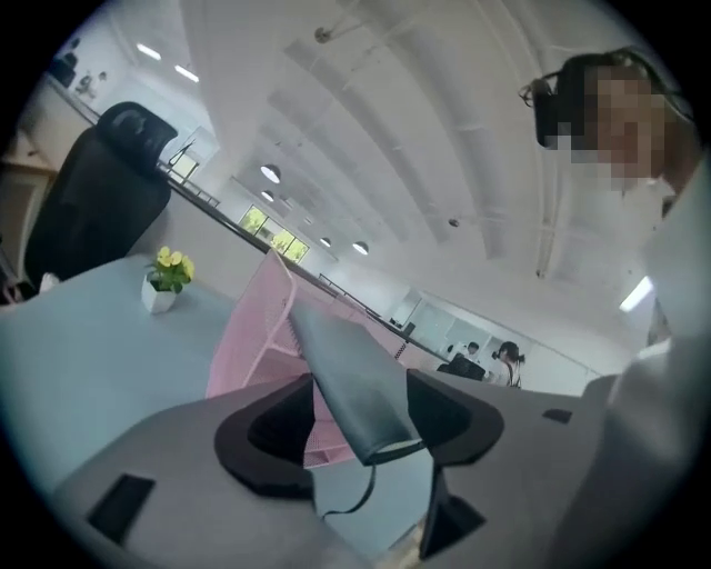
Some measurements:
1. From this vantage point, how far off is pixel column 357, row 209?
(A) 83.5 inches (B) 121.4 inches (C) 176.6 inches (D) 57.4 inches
(C)
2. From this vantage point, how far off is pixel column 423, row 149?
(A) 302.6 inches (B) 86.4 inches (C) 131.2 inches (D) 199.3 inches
(B)
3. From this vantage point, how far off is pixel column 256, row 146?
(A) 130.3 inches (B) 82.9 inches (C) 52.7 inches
(A)
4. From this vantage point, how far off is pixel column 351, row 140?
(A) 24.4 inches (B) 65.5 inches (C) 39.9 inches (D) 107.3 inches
(D)
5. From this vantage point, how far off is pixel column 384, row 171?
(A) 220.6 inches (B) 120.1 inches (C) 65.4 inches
(B)
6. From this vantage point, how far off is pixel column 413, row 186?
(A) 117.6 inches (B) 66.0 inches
(A)
